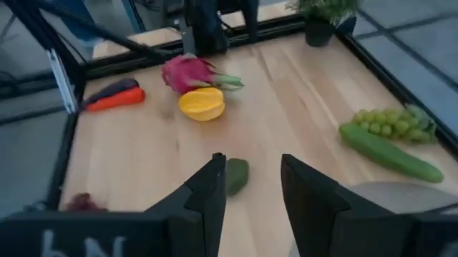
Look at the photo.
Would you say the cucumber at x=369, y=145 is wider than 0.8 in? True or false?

True

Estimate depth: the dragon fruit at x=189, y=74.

50.5 cm

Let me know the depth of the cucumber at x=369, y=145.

40.5 cm

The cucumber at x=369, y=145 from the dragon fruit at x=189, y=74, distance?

37.6 cm

